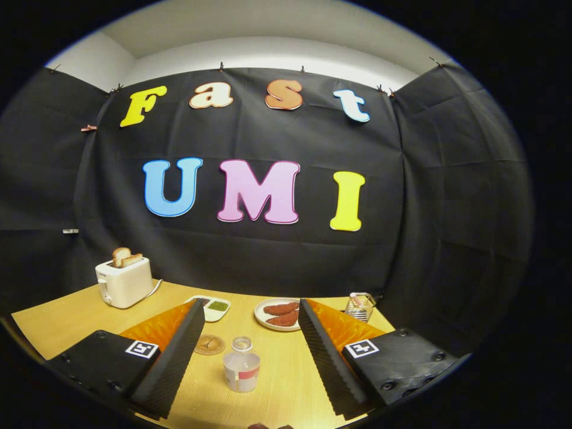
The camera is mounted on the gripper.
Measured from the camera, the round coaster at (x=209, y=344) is 33.7 cm away.
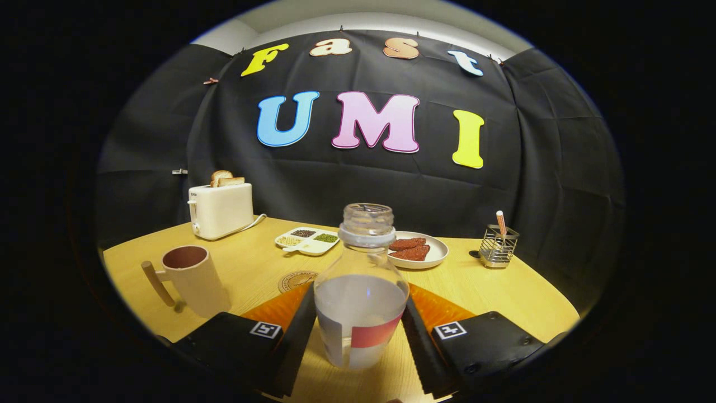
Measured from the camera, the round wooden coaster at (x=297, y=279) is 26.6 cm away.
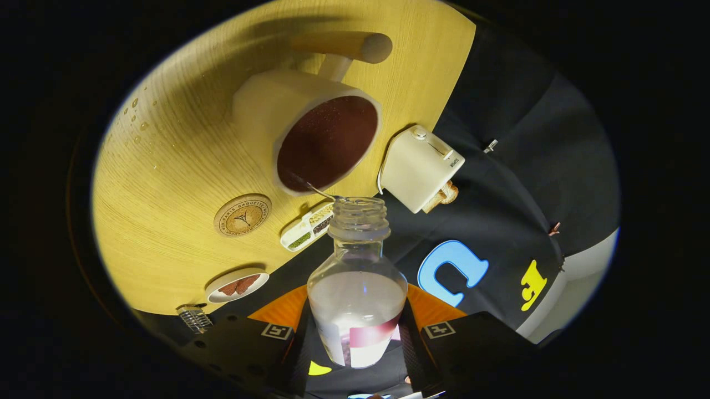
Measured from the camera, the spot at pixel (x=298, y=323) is 7.2 cm away.
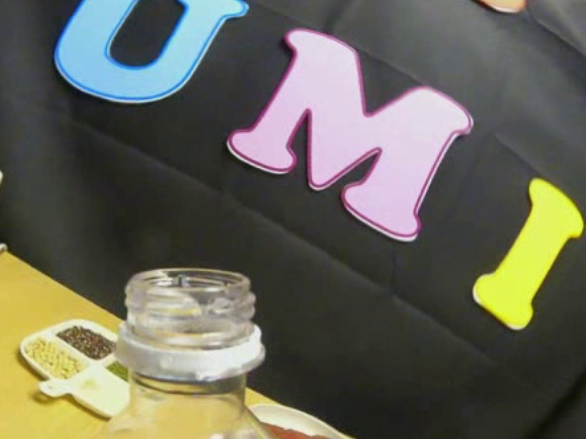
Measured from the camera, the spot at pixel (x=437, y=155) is 69.5 cm away.
